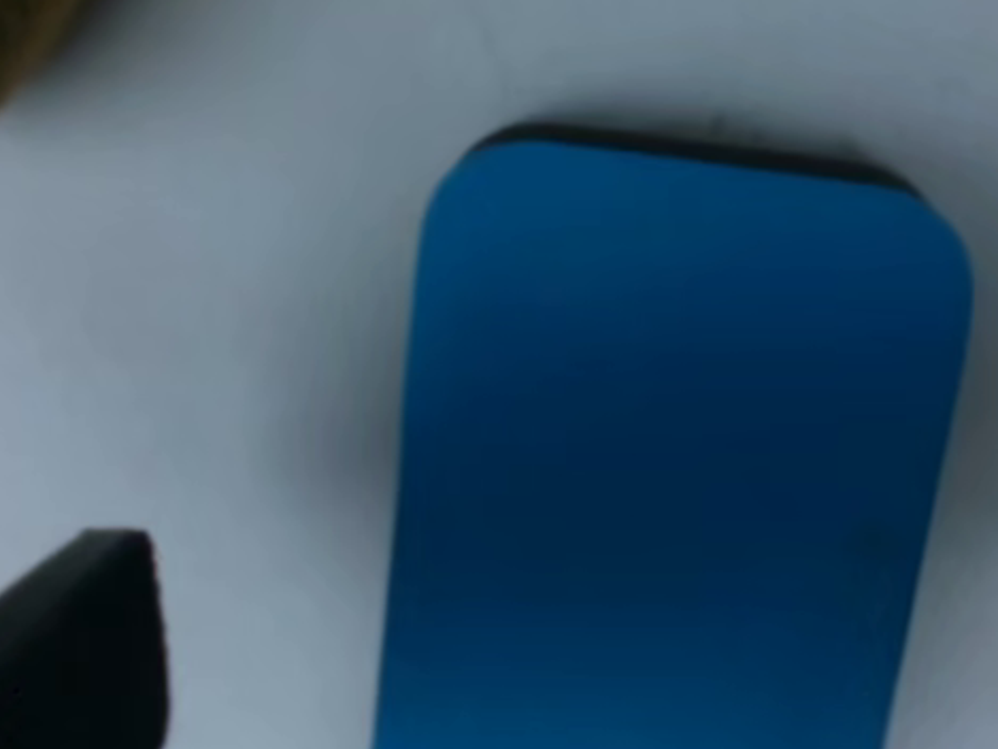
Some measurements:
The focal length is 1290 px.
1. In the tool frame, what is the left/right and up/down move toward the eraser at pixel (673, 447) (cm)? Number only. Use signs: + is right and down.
[0.9, -0.2]
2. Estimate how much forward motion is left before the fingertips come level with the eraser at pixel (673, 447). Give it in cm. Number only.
2.1
